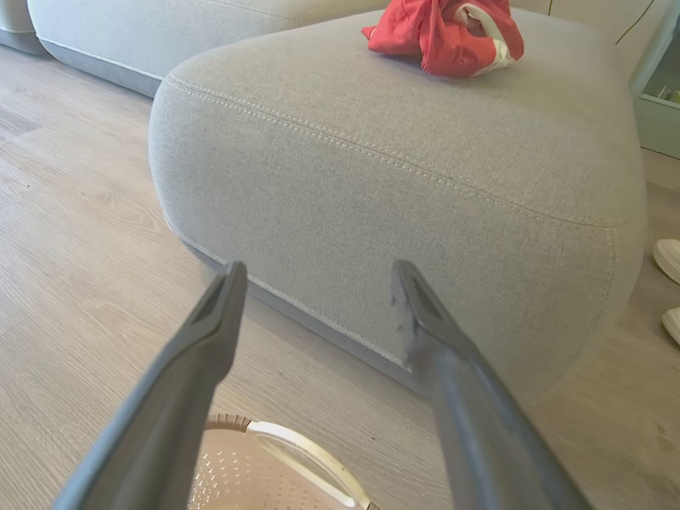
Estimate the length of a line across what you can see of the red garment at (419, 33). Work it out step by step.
Actual span ≈ 15.9 cm
Opposite edges: (371, 50), (507, 2)
Span in the image = √((507 − 371)² + (50 − 2)²) = 144 px
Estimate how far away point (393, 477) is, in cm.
43.1
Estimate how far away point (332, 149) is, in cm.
34.3
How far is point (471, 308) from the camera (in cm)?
31.9
